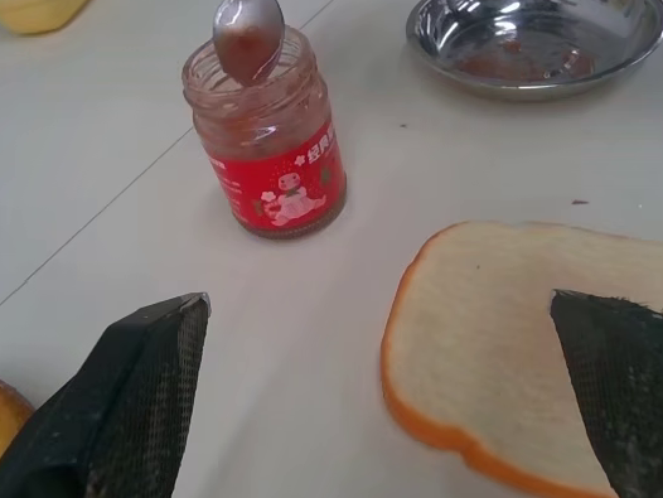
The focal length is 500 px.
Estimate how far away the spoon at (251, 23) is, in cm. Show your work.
True size ≈ 2.6 cm
Opposite edges: (214, 18), (284, 29)
Size in the image = √((284 - 214)² + (29 - 18)²) = 71 px
Distance from the camera = focal length · true size / size in the image = 500 · 2.6 / 71 = 18.3 cm
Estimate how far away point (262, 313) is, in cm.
21.7
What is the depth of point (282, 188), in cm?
21.3
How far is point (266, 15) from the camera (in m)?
0.186
